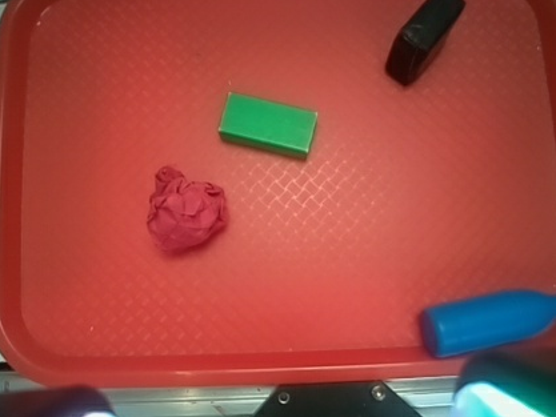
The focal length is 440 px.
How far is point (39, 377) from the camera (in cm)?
27.3
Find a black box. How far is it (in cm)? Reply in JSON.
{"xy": [424, 35], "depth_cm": 27.1}
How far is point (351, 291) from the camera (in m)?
0.293
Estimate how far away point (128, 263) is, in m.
0.291
